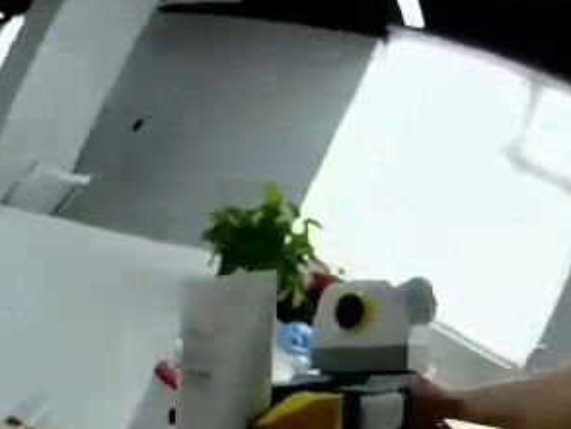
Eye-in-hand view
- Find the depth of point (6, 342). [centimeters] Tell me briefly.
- Seen from the camera, point (6, 342) lies at a depth of 44.7 cm.
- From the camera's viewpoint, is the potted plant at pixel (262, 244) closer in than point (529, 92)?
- yes
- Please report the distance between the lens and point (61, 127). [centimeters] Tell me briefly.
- Along the camera's viewing axis, point (61, 127) is 259.1 cm out.
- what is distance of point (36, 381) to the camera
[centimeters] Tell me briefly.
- From where the picture was taken, point (36, 381) is about 41.1 cm away.
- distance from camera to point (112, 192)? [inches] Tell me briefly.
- From the viewpoint of this photo, point (112, 192) is 128.8 in away.
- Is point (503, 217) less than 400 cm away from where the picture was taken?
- yes
